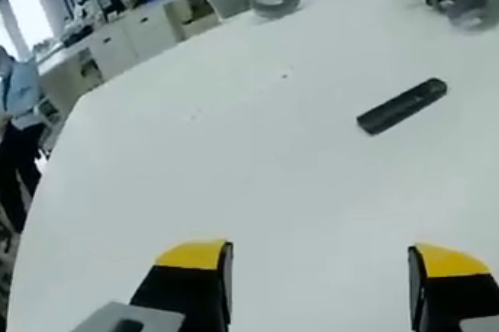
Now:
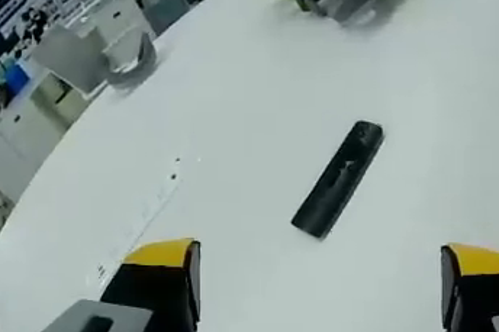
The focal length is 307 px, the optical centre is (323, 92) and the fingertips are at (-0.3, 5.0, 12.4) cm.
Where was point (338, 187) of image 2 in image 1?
[401, 109]
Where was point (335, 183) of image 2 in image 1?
[400, 105]
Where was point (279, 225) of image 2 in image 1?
[342, 122]
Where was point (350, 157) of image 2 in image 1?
[418, 95]
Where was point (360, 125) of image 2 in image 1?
[434, 81]
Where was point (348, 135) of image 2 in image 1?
[422, 84]
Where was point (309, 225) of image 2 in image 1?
[369, 124]
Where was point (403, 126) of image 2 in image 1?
[464, 95]
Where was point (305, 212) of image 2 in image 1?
[370, 115]
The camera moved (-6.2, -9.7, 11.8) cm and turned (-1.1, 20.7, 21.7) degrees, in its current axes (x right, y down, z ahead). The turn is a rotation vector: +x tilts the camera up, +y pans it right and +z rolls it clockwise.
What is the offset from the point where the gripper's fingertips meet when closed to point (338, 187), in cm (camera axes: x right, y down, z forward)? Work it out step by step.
Same point in image 1: (401, 109)
Lens distortion: small
Without the rotation = (401, 109) rotated by (1.1, -20.7, -21.7) degrees = (291, 94)
Parallax in y = 94 − 187 = -93 px
Pixels from centre = 94 − 92 = 2 px
Depth = (focal length × move down − pixels from centre × move ahead) / parallax = (307 × (-9.7) − 2 × 11.8) / (-93) = (-2977.9 − 23.6) / (-93) = -3001.5 / (-93) = 32.3 cm
Right of the camera ≈ 1.6 cm
Down from the camera ≈ 10.4 cm
From the fingertips = (right, down, depth) − fingertips = (1.6, 10.4, 32.3) − (-0.3, 5.0, 12.4) = (1.9, 5.4, 19.9) cm
Between the fingers? no
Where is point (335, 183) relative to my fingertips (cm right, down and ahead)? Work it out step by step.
Same point in image 1: (400, 105)
Lens distortion: small
Without the rotation = (400, 105) rotated by (1.1, -20.7, -21.7) degrees = (288, 91)
Parallax in y = 91 − 183 = -92 px
Pixels from centre = 91 − 92 = -1 px
Depth = (focal length × move down − pixels from centre × move ahead) / parallax = (307 × (-9.7) − (-1) × 11.8) / (-92) = (-2977.9 − (-11.8)) / (-92) = -2966.1 / (-92) = 32.2 cm
Right of the camera ≈ 1.3 cm
Down from the camera ≈ 9.9 cm
From the fingertips = (right, down, depth) − fingertips = (1.3, 9.9, 32.2) − (-0.3, 5.0, 12.4) = (1.6, 4.9, 19.8) cm
Between the fingers? no
